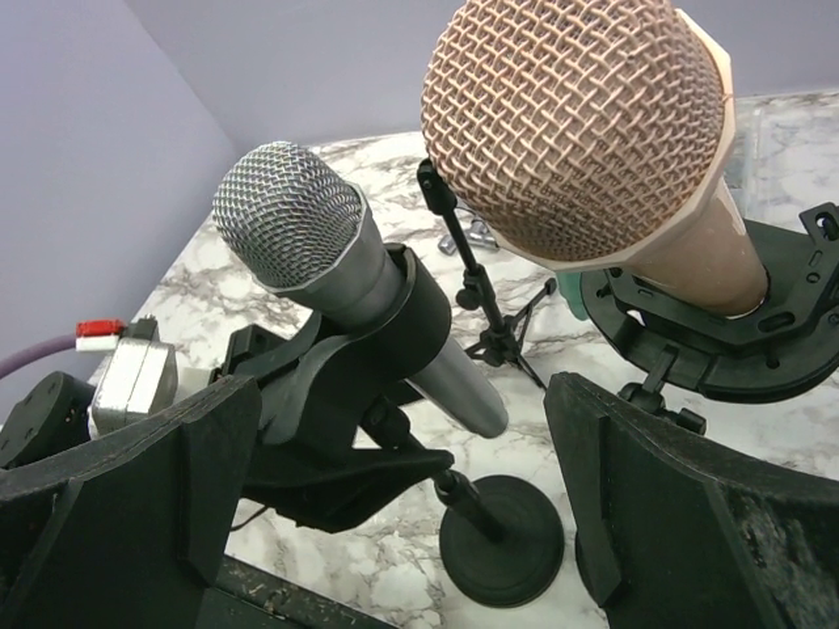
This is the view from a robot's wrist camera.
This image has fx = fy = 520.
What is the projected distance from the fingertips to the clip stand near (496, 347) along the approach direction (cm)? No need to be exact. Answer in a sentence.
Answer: The approach depth from the fingertips to the clip stand near (496, 347) is about 22 cm.
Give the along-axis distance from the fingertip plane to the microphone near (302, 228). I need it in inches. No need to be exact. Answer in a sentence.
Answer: In the gripper's forward direction, the gap from the tips to the microphone near (302, 228) measures 2 in.
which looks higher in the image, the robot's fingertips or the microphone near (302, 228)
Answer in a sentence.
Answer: In the image, the microphone near (302, 228) appears higher than the robot's fingertips.
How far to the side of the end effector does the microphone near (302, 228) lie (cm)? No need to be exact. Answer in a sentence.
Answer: The lateral offset of the microphone near (302, 228) from the gripper fingertips is 3 cm to the left.
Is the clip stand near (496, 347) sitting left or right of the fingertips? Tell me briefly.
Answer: The clip stand near (496, 347) lies to the gripper's right.
